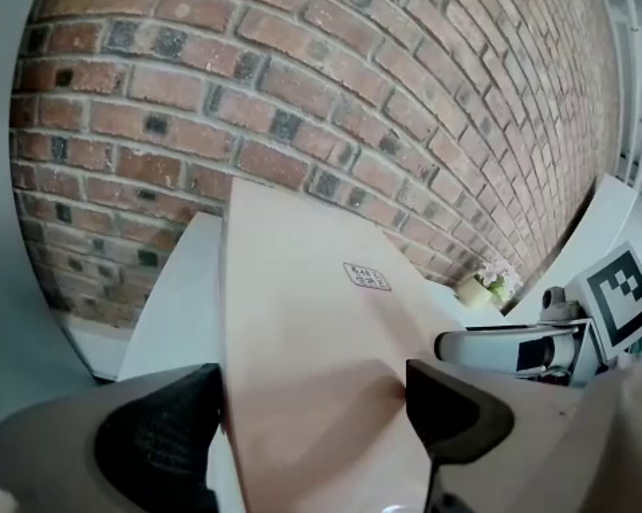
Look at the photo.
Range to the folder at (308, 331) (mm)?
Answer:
100
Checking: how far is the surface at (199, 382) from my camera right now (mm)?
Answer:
62
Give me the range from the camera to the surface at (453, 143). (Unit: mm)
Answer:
348
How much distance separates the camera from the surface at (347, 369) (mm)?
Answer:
96
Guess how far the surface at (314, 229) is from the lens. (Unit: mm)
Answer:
169
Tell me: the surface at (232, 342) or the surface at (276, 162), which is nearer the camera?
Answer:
surface at (232, 342)
